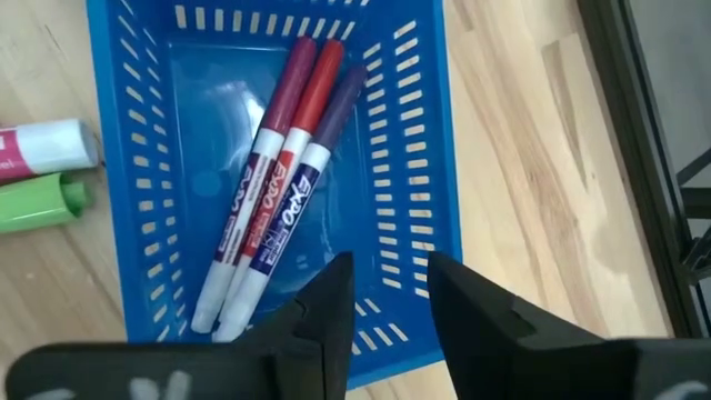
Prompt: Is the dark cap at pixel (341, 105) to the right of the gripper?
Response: No.

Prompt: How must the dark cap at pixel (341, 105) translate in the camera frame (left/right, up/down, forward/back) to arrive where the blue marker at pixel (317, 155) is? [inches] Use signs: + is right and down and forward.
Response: -0.4, 1.0, -0.3

